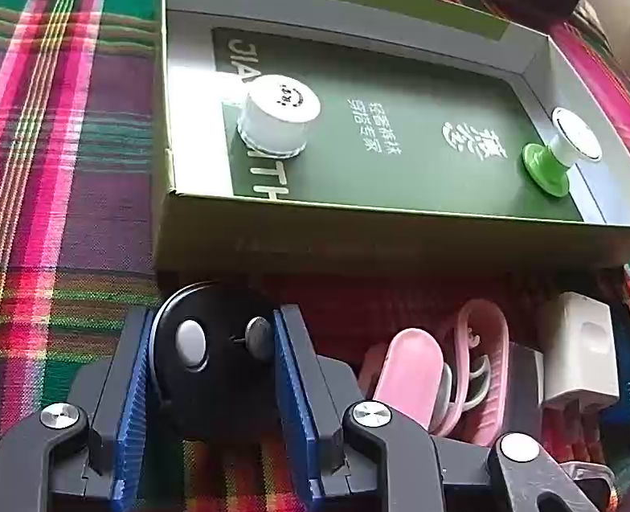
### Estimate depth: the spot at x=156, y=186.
13.4 centimeters

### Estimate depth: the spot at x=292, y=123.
16.4 centimeters

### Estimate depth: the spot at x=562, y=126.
21.2 centimeters

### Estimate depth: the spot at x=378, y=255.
15.2 centimeters

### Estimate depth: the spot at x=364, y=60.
23.6 centimeters

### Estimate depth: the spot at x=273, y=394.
11.3 centimeters

